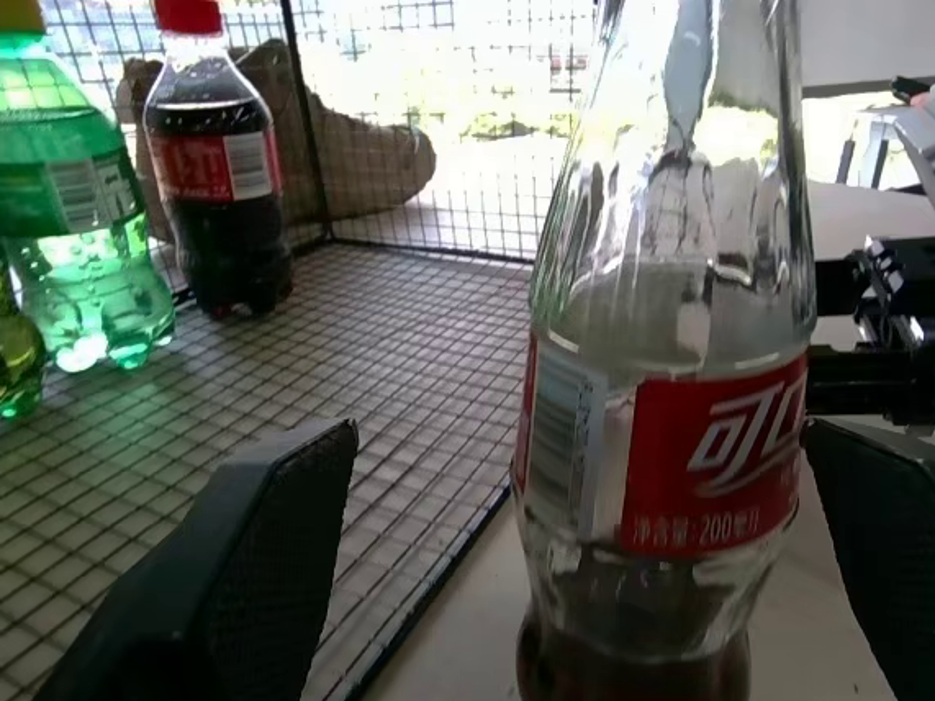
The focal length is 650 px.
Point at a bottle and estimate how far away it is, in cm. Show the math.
Position in the image: (657, 457)
Edge pixels: (526, 375), (803, 401)
Apparent size = √((803 - 526)² + (401 - 375)²) = 278 px
True size ≈ 4.9 cm
Depth = focal length · true size / apparent size = 650 · 4.9 / 278 = 11.5 cm
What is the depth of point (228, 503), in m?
0.069
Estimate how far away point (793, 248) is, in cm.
10.5
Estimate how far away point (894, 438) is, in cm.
8.6
